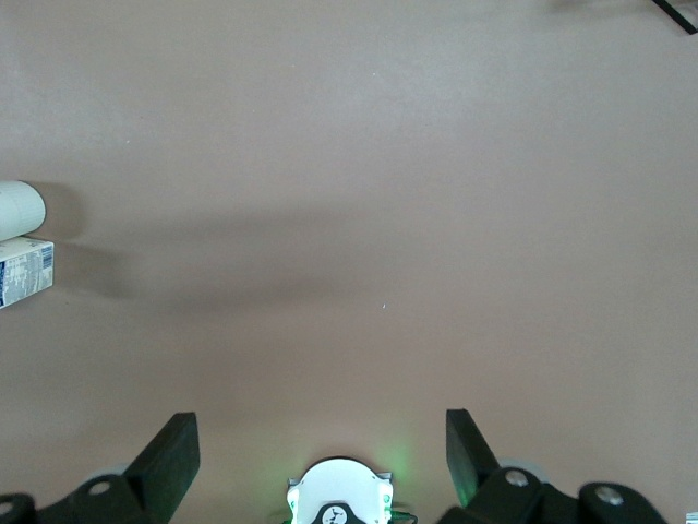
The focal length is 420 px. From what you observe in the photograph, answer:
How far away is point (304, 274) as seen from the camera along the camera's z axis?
64.3 cm

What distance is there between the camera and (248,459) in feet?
2.441

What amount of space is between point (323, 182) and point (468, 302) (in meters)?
0.288

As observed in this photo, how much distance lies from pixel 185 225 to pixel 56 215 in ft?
0.632

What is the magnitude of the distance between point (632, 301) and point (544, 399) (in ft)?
0.686

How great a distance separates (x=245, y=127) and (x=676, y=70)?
58.3 centimetres

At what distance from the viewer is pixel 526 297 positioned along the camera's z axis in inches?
25.68

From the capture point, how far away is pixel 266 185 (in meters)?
0.603

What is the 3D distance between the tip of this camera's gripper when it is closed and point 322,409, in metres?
0.582

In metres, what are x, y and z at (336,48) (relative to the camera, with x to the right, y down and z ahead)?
(-0.020, -0.282, 0.551)

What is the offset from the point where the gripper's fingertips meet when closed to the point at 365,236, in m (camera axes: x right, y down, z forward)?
(0.032, -0.100, 0.461)

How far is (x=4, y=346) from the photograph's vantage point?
680 millimetres

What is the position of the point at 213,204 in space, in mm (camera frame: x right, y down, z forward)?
(-201, -86, 612)

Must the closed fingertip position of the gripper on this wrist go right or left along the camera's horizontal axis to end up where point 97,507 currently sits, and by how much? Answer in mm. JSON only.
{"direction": "left", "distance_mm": 48}

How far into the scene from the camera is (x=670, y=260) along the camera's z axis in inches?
24.96

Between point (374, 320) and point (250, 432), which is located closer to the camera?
point (374, 320)

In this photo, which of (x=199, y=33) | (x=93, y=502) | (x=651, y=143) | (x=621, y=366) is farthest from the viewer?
(x=621, y=366)

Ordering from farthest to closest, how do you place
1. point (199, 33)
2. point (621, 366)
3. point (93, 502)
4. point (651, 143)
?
1. point (621, 366)
2. point (651, 143)
3. point (199, 33)
4. point (93, 502)

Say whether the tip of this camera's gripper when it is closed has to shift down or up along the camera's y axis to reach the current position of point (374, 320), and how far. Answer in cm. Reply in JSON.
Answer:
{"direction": "down", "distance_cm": 2.9}

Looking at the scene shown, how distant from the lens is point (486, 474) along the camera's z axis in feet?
0.368

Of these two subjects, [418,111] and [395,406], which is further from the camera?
[395,406]

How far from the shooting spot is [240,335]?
0.673 metres

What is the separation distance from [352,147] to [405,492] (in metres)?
0.613

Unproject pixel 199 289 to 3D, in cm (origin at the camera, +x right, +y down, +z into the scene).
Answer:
(-23.6, 4.0, 65.0)

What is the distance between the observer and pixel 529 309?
2.160ft

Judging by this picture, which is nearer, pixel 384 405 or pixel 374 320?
pixel 374 320
